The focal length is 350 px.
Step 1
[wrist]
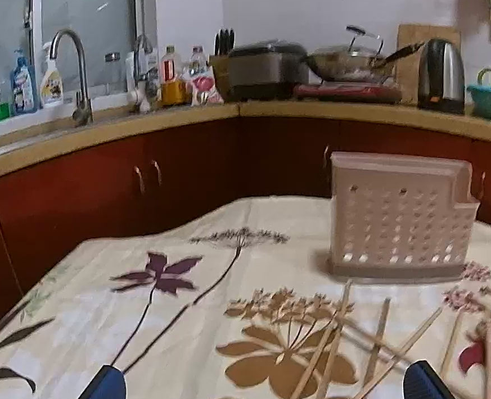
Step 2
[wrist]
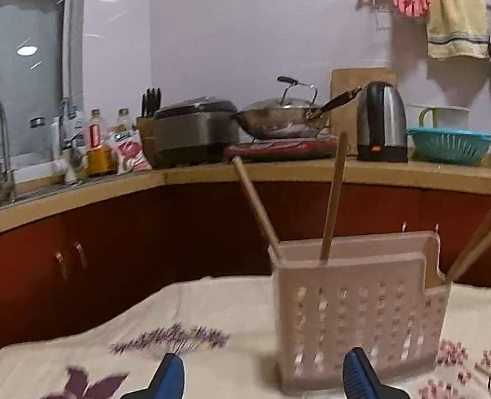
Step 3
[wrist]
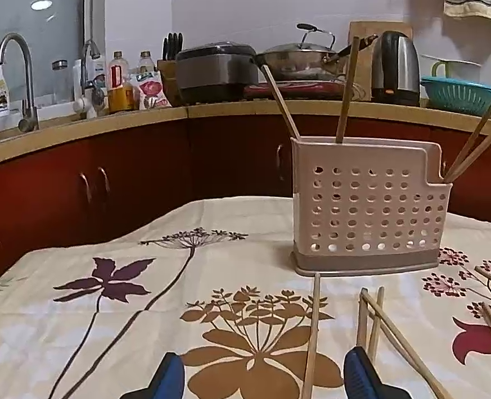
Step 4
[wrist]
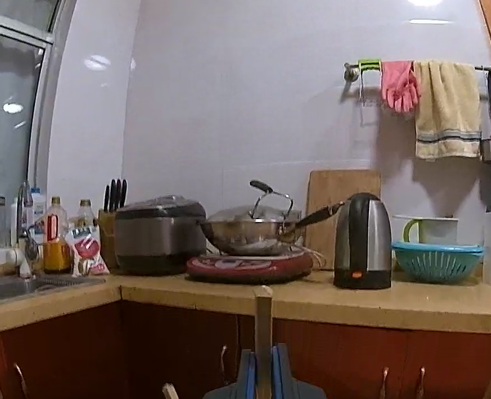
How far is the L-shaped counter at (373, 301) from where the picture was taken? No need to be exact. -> about 64 cm
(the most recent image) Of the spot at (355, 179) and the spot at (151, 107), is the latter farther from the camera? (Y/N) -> Y
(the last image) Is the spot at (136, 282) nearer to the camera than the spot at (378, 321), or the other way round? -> the spot at (378, 321)
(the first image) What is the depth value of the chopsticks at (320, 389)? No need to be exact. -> about 24 cm
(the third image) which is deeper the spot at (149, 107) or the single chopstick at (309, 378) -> the spot at (149, 107)
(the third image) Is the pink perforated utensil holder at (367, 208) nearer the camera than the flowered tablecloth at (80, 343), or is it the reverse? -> the flowered tablecloth
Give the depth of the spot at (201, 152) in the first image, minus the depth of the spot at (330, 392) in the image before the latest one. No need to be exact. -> 84 cm
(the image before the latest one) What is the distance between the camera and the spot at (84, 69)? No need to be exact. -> about 125 cm
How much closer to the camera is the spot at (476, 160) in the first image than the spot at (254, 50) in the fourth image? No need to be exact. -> 72 cm
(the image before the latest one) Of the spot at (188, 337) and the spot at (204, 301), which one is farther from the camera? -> the spot at (204, 301)
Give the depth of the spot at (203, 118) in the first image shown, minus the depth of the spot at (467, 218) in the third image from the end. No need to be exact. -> 36 cm
